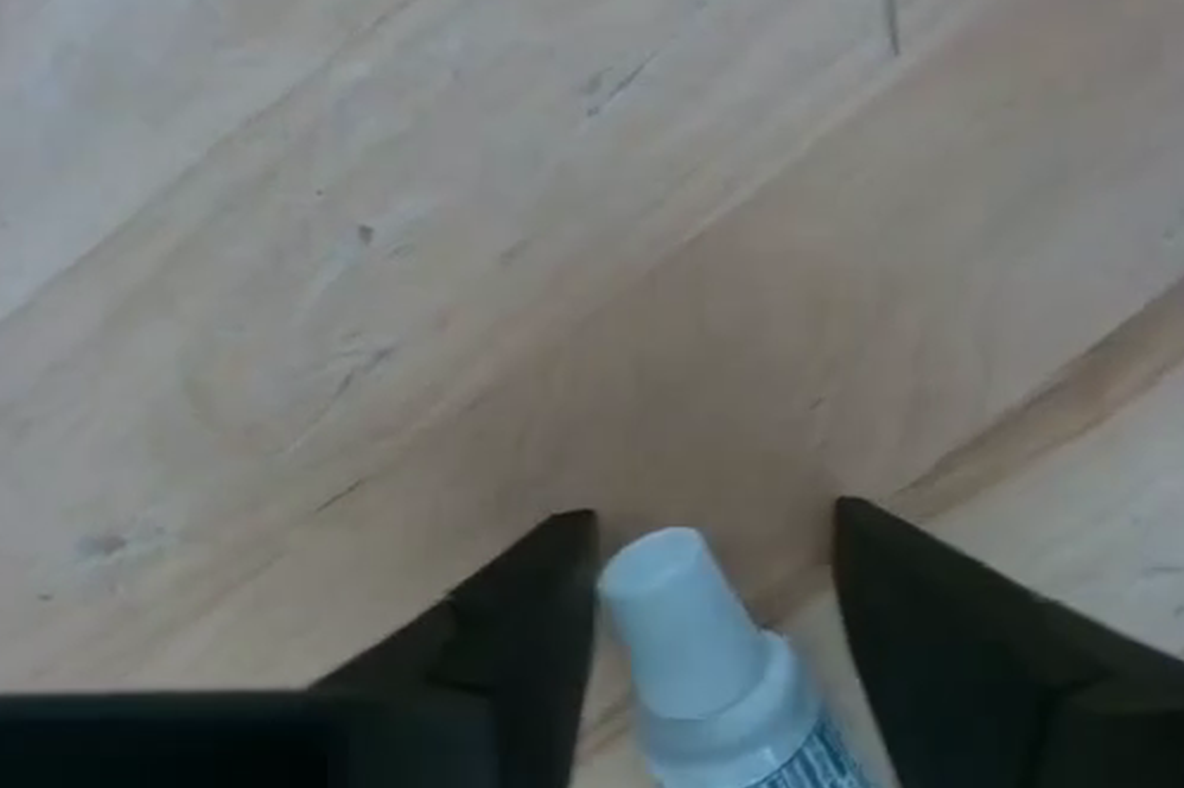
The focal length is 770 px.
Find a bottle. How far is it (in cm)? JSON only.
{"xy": [739, 736], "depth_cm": 9.1}
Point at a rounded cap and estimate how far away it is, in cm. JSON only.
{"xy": [691, 637], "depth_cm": 9.3}
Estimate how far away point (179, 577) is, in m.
0.103
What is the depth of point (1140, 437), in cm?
10.6
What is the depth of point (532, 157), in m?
0.097
